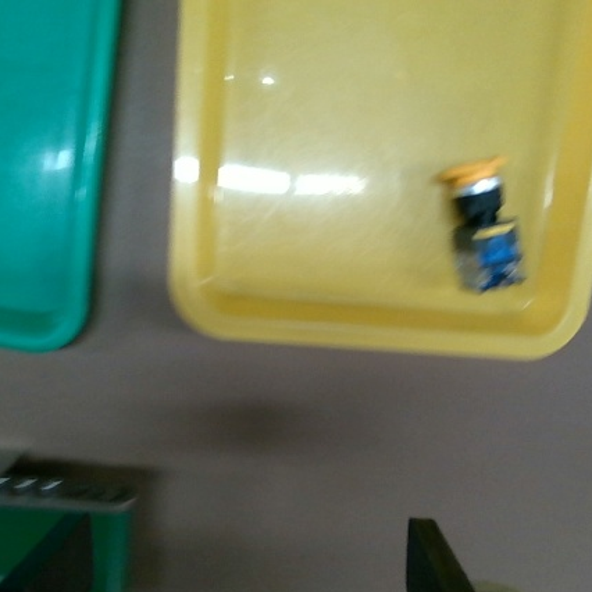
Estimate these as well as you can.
<question>Seen from the wrist camera, is moving the yellow tray at 314,250 toward the orange-capped button at 480,229 a move to the right or to the left?</question>
<answer>right</answer>
<question>Which vertical direction in image space decreases the gripper's distance from the orange-capped button at 480,229?</question>
<answer>up</answer>
